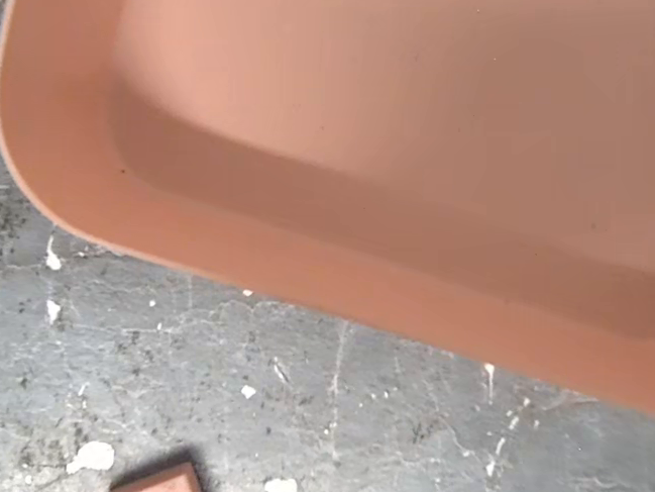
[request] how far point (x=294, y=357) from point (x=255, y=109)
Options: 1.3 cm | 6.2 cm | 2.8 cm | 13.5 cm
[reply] 6.2 cm
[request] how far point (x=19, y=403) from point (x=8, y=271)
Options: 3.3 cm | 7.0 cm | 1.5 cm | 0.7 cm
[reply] 3.3 cm
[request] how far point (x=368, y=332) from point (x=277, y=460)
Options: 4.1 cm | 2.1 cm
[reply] 4.1 cm
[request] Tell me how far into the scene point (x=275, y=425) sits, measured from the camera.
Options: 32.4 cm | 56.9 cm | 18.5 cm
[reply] 18.5 cm
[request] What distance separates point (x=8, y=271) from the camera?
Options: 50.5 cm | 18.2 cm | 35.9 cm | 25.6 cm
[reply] 18.2 cm
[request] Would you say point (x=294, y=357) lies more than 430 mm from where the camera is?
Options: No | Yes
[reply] No
